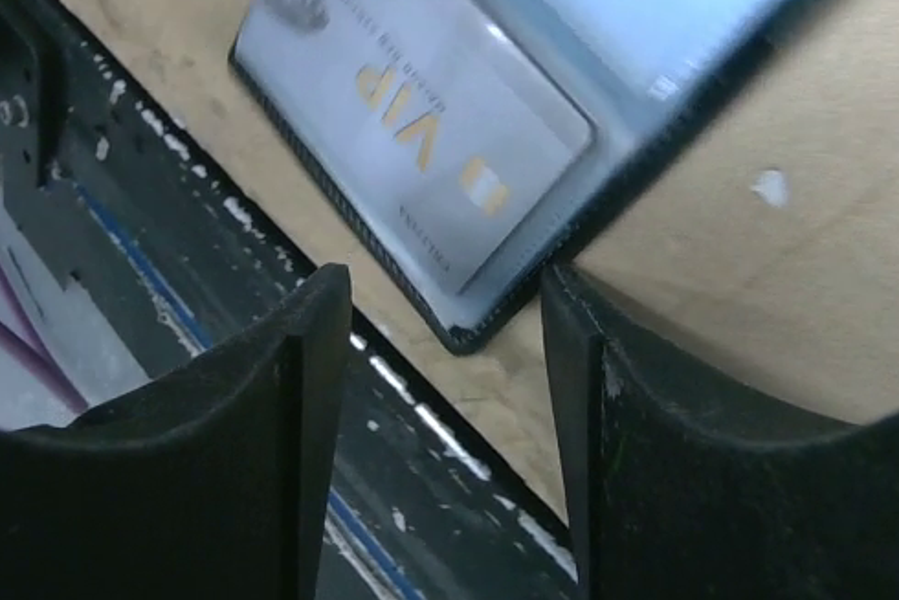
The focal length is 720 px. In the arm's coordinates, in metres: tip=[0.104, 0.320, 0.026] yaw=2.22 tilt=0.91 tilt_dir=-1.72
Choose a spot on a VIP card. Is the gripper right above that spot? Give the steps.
VIP card: pixel (413, 103)
Spot straight below the gripper: (475, 266)
Gap right in the image ≈ -0.014 m
Gap up in the image ≈ 0.034 m
Image right, in the arm's axes = (cos(yaw), sin(yaw)) = (cos(2.22), sin(2.22)) = (-0.605, 0.797)
Image up, in the arm's axes = (-sin(yaw), cos(yaw)) = (-0.797, -0.605)
Move = gap right × image right + gap up × image up = -0.014 × (-0.605, 0.797) + 0.034 × (-0.797, -0.605) = (-0.019, -0.032) m
New position = tip + move = (0.104, 0.320) + (-0.019, -0.032) = (0.085, 0.288) m
Distance to move = √((-0.019)² + (-0.032)²) = 0.037 m
Lined up (within 0.02 m)? 0.037 ≥ 0.02, so no
